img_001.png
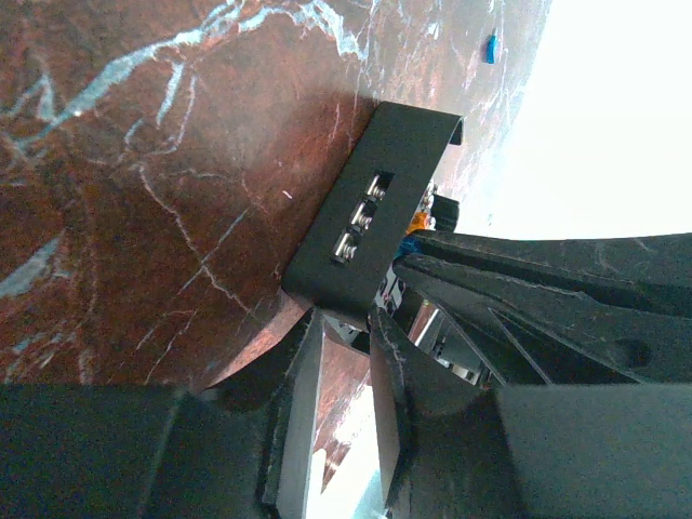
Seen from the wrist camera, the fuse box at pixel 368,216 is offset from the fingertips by 1.4 cm right.
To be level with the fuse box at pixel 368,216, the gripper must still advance 2.6 cm.
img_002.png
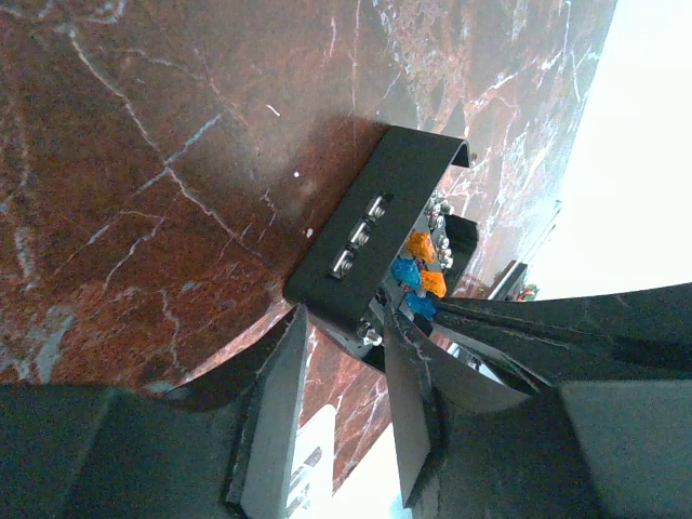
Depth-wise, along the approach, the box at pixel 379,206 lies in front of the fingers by 3.1 cm.
